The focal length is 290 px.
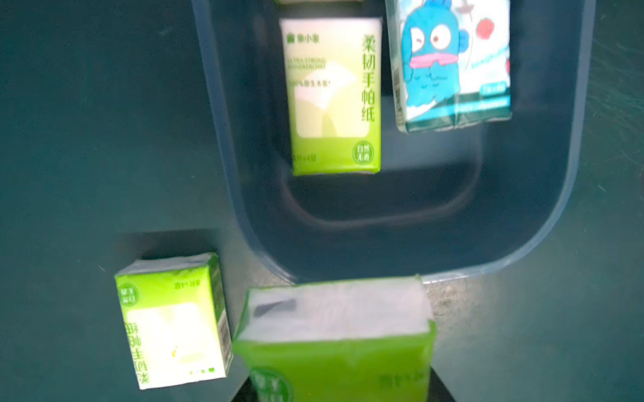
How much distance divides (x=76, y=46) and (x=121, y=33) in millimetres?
25

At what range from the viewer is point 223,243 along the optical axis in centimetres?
20.2

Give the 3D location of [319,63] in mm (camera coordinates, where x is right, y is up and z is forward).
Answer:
(-1, 67, 153)

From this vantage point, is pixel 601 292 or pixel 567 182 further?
pixel 601 292

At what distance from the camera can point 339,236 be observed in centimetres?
19.9

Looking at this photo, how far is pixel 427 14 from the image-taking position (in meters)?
0.13

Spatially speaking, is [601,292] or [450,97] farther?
[601,292]

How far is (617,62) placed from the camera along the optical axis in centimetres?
18.2

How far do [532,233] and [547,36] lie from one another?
90 millimetres

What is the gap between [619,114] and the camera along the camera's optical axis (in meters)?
0.19

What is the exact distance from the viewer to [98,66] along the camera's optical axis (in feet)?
0.58

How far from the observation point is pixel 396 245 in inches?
7.29

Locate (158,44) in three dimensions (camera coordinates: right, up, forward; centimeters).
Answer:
(-9.1, 8.3, 17.4)

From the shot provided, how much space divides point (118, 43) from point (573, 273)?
343mm

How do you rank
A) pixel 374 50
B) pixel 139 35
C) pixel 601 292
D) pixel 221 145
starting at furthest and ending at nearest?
1. pixel 601 292
2. pixel 139 35
3. pixel 374 50
4. pixel 221 145

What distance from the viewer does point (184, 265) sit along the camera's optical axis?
0.616ft

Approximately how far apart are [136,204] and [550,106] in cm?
23.9

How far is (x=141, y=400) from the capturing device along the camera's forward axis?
229mm

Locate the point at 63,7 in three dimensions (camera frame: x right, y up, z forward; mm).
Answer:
(-136, 97, 169)

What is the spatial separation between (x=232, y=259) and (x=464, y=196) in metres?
0.16

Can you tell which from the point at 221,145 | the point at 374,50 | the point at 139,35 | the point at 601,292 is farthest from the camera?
the point at 601,292

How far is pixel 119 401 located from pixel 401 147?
262mm
